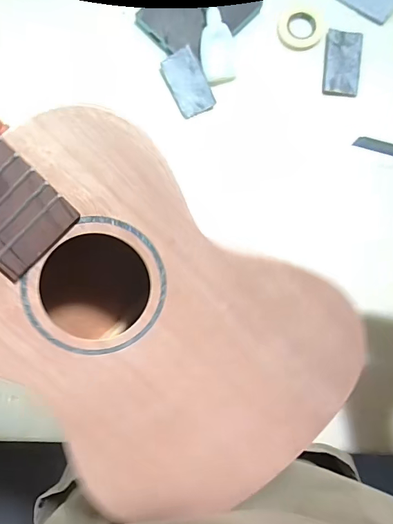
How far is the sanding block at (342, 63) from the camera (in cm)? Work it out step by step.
Opposite edges: (344, 31), (338, 96)
Real size ≈ 7.7 cm
Size in pixels = sqrt((344 - 338)^2 + (96 - 31)^2) = 65 px
Focal length ≈ 400 px
Depth = focal length * real size / size in pixels = 400 * 7.7 / 65 = 47.4 cm
